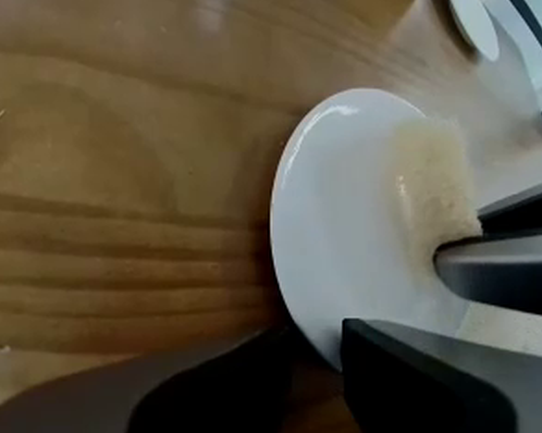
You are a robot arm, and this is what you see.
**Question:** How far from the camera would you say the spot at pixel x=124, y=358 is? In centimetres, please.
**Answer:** 8.5 centimetres

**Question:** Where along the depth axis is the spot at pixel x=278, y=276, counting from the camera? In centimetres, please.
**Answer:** 10.2 centimetres

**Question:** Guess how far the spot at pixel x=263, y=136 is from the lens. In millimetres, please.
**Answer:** 117 millimetres

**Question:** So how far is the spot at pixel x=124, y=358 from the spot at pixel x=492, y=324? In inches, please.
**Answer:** 10.1 inches

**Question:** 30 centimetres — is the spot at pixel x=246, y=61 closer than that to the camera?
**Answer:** Yes

